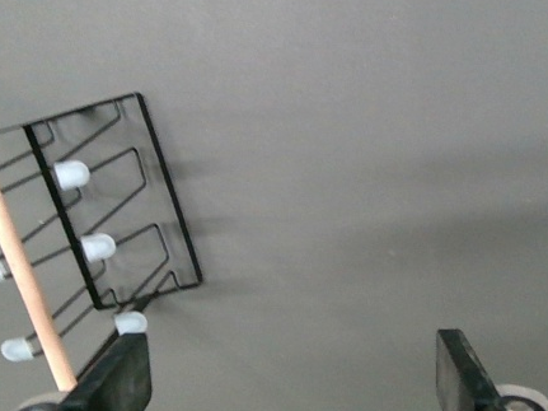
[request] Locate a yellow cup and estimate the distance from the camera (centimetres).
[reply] I can't tell, because I don't see any yellow cup.
[request] Along the viewing direction, how far away is the spot at (293, 200)? No need to be exact.
[reply] The spot at (293, 200) sits about 54cm away.
[request] Locate the holder with one point.
[reply] (164, 202)
[request] What's the distance from my viewpoint to the spot at (444, 106)? No need to be exact.
[reply] I'd estimate 49cm.
